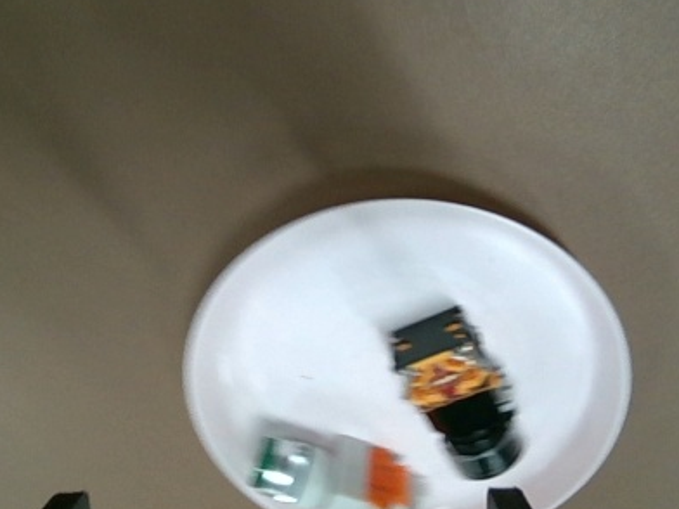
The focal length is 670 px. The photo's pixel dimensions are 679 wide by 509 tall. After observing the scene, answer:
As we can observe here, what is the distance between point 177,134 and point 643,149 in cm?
17.6

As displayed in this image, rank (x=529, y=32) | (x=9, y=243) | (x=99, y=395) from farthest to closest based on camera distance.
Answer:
(x=99, y=395) > (x=9, y=243) > (x=529, y=32)

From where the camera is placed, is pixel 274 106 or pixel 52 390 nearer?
pixel 274 106

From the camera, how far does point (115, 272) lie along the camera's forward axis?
0.950 feet

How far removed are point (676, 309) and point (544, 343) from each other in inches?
2.18

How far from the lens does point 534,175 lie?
25.6cm

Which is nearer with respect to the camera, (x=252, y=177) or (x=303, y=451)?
(x=252, y=177)

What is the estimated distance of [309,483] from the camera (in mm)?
302

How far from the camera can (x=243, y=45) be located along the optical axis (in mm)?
242

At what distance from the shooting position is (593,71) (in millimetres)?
237

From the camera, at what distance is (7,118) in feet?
0.858

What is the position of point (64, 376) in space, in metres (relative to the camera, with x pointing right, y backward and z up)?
(-0.131, -0.318, -0.058)

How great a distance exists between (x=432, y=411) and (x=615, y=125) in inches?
5.10

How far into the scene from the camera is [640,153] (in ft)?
0.815

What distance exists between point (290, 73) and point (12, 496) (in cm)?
27.8

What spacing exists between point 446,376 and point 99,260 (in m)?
0.154

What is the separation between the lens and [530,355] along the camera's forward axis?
28.5cm

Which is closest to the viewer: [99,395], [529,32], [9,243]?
[529,32]

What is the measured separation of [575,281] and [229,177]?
14.2 cm

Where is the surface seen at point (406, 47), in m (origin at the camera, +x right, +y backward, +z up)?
(0.024, -0.238, 0.073)

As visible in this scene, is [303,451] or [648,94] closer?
[648,94]

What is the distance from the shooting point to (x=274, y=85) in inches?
9.77

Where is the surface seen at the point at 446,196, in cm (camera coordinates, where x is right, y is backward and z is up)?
(4.2, -26.3, 2.3)
